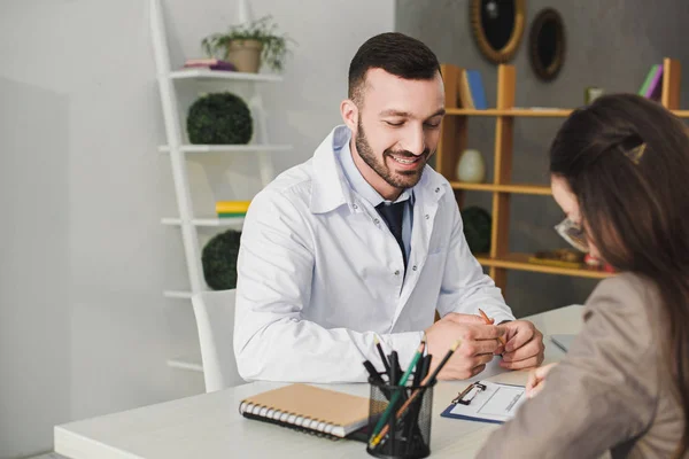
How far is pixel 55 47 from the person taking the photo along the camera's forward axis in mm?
3033

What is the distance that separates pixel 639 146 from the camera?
0.89m

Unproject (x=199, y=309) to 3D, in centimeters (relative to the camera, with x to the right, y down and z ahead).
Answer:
(-29, 16, 179)

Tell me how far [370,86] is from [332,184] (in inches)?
8.9

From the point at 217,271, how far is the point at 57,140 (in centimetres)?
75

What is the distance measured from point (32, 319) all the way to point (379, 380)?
2.15 meters

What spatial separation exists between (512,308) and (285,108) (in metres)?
2.12

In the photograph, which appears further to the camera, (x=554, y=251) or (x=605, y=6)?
(x=605, y=6)

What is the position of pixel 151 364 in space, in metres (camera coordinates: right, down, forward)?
(-0.75, 0.53, 3.45)

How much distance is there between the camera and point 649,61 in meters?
6.43

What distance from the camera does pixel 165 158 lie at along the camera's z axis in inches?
135

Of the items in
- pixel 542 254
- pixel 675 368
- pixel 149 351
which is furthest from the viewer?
pixel 542 254

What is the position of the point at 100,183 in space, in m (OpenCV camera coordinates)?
(-0.88, -0.17, 3.21)

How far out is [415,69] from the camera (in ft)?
6.13

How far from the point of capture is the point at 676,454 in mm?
872

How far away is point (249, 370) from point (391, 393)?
20.6 inches

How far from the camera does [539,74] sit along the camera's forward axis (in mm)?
5387

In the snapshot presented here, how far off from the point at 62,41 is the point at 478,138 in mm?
2656

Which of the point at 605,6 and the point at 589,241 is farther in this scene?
the point at 605,6

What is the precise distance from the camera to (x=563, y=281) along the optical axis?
568 cm

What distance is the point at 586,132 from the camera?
36.4 inches

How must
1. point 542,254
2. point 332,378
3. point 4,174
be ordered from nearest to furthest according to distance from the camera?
point 332,378 → point 4,174 → point 542,254

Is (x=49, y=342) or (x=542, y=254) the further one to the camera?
(x=542, y=254)
